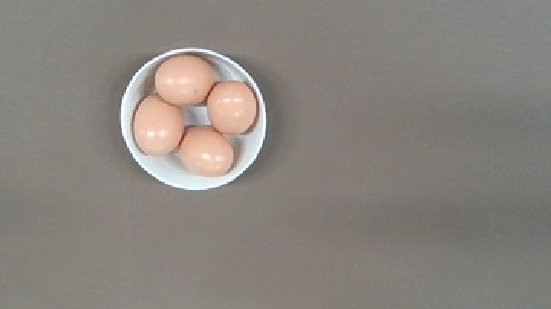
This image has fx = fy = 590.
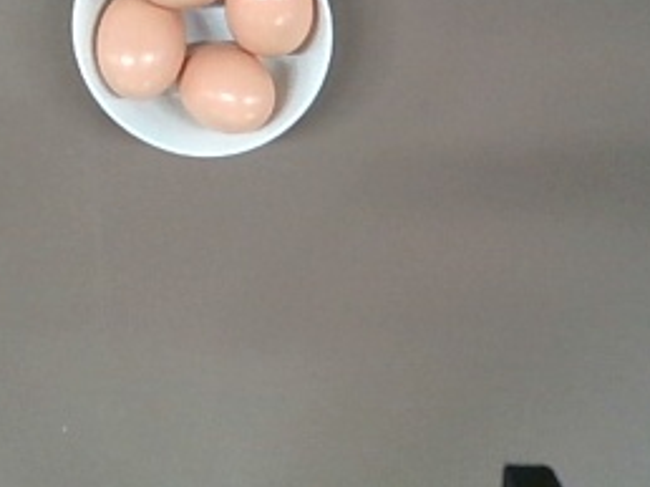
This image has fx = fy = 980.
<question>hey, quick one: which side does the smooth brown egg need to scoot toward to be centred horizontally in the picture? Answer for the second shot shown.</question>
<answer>Right</answer>
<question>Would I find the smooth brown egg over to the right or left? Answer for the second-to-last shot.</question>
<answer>Left</answer>
